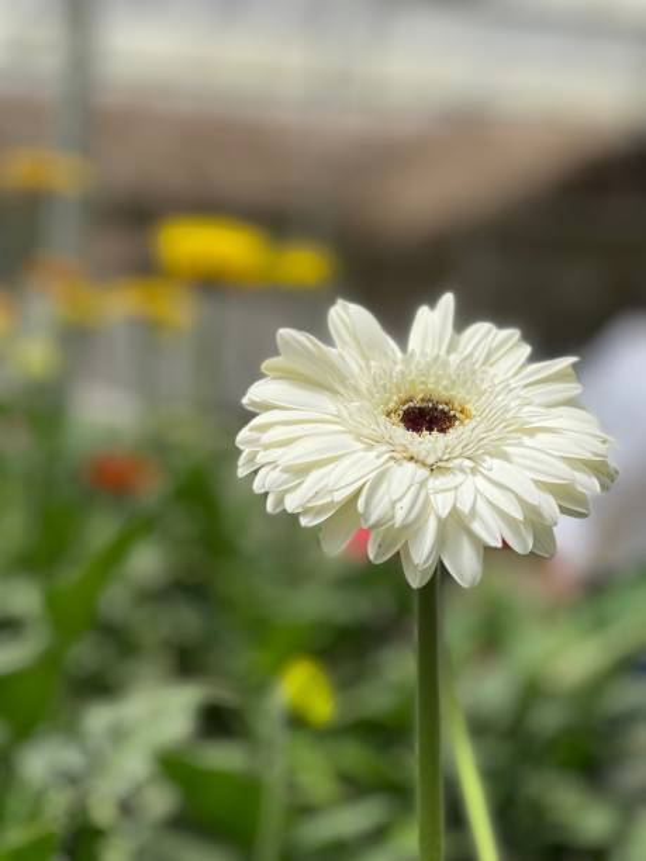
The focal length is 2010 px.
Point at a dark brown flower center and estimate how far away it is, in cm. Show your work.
Location: (428, 415)
Edge pixels: (390, 415), (469, 417)
Span in pixels = √((469 − 390)² + (417 − 415)²) = 79 px
Actual span ≈ 2.2 cm
Distance = focal length × actual span ÷ span in pixels = 2010 × 2.2 ÷ 79 = 56.0 cm
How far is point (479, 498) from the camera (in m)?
0.527
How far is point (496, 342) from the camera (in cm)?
58.6
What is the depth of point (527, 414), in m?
0.554
